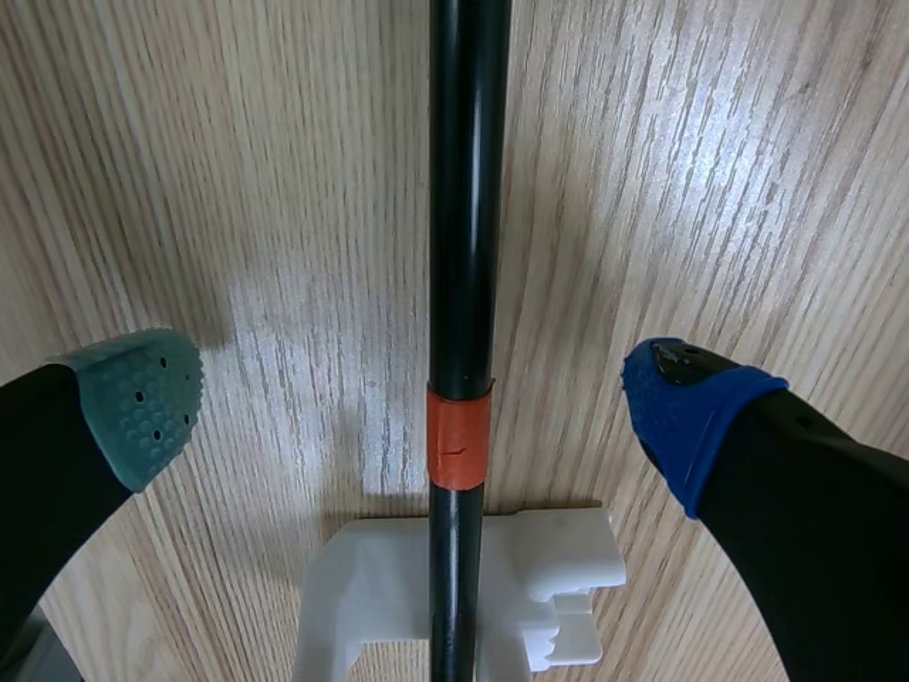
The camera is 10.6 cm above the table.
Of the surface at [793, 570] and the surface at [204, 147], the surface at [204, 147] is lower.
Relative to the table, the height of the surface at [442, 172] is 2.3 cm.
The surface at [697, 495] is 4.4 cm above the table.
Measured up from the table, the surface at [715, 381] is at 3.9 cm.
